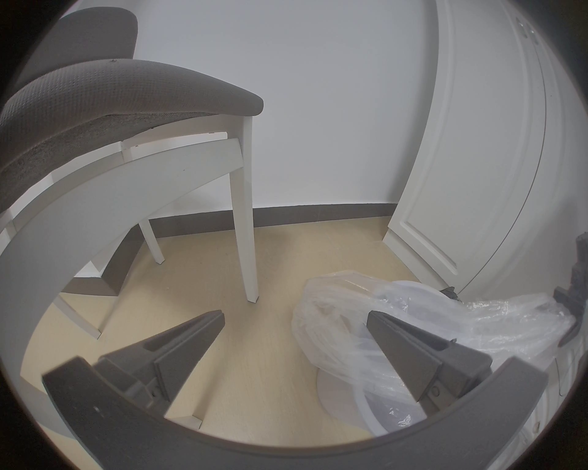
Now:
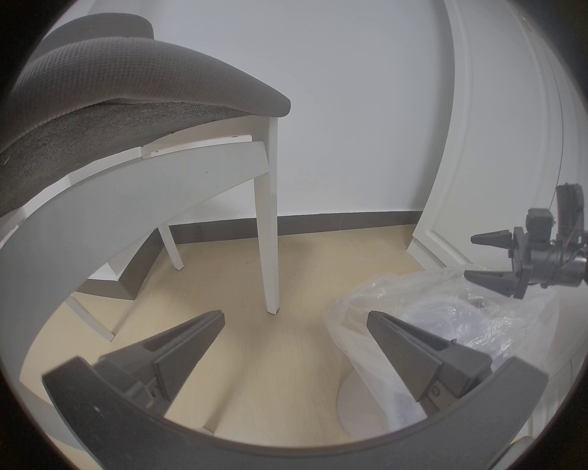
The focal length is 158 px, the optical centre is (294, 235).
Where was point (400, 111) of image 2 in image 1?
[379, 106]
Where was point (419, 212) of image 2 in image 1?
[394, 204]
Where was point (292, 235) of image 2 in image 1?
[270, 226]
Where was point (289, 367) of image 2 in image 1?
[271, 353]
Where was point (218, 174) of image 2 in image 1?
[194, 172]
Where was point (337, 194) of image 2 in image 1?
[315, 186]
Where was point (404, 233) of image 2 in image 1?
[380, 225]
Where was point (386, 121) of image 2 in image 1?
[364, 116]
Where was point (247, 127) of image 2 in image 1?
[223, 125]
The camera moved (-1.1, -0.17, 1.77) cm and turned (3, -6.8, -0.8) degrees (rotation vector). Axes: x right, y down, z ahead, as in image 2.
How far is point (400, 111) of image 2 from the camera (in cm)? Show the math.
Match in image 1: (379, 106)
Lens distortion: too large to triangulate
Depth ≈ 45.7 cm
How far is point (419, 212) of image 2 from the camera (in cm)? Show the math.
Match in image 1: (394, 204)
Lens distortion: too large to triangulate
Depth ≈ 80.8 cm
